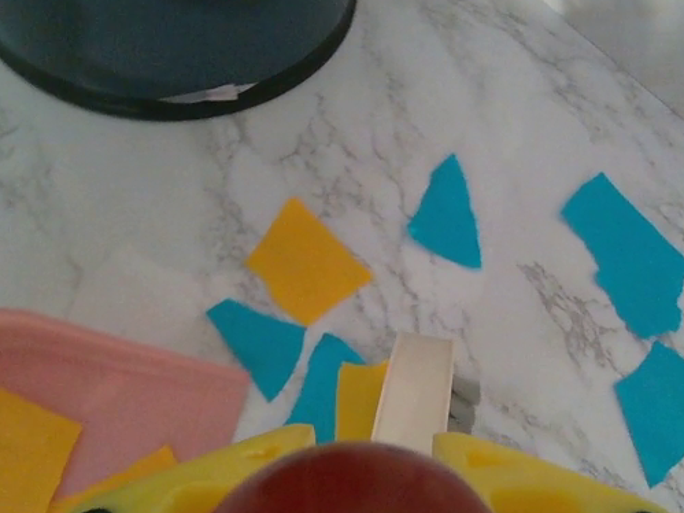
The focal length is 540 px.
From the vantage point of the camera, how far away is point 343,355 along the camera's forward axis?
261 millimetres

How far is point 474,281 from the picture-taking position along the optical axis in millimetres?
283

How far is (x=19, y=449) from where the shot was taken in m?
0.230

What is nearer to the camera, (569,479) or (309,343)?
(569,479)

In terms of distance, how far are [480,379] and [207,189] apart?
0.170 m

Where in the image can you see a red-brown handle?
(344, 510)

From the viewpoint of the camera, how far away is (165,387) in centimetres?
24.3

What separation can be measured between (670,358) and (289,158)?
0.761 feet

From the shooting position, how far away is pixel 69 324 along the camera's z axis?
0.247 m

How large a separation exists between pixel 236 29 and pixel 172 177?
8.3cm

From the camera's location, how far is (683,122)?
342 millimetres

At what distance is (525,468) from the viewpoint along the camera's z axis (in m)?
0.074

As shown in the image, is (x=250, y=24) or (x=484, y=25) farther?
(x=484, y=25)

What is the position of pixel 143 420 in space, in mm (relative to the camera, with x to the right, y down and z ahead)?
(-86, 71, 238)

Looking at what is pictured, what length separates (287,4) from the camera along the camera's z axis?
0.270 m

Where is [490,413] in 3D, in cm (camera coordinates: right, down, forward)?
(7.1, 7.6, 25.7)

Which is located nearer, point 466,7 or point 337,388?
point 337,388

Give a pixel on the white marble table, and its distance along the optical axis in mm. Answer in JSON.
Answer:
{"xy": [521, 78], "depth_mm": 342}

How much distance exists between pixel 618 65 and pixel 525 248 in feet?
0.546
